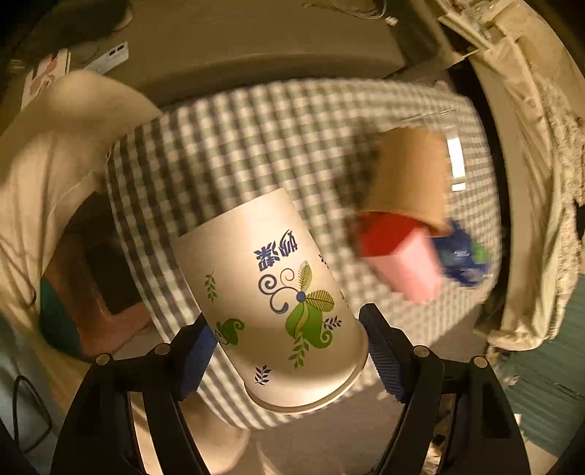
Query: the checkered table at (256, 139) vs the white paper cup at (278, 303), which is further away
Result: checkered table
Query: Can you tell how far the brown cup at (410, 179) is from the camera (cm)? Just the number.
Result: 14.4
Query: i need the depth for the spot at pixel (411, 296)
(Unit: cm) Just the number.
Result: 18.2
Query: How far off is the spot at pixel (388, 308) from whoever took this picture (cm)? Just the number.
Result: 22.8
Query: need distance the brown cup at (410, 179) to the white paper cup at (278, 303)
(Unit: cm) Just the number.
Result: 13.3
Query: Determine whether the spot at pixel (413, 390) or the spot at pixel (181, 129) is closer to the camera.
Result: spot at pixel (413, 390)
